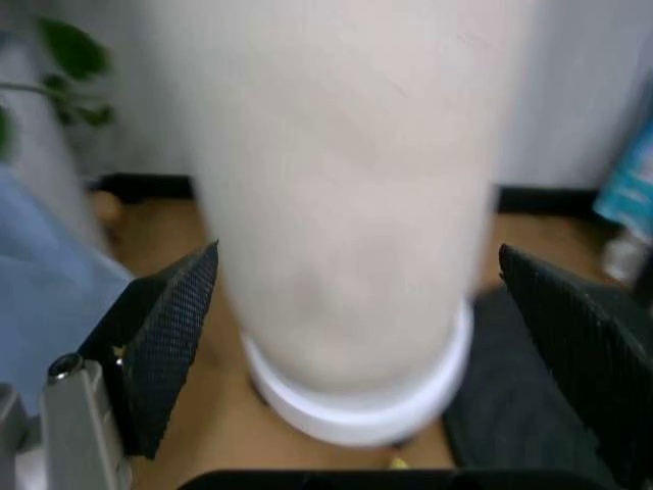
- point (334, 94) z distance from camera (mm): 239
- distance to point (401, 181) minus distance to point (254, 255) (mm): -62
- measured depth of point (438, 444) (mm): 522
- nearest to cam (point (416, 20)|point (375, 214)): point (416, 20)
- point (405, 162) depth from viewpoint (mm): 271
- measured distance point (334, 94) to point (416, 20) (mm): 66
